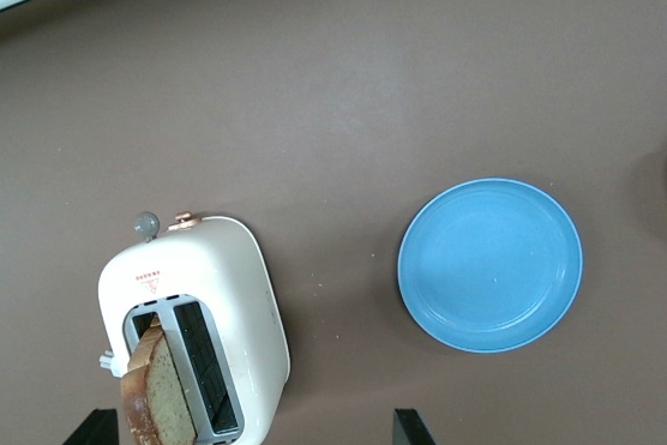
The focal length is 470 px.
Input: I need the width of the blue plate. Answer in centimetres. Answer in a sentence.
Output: For the blue plate, the width is 20.1 centimeters.
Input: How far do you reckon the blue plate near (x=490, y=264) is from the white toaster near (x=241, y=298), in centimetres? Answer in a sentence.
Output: The actual distance between the blue plate and the white toaster is close to 29.3 centimeters.
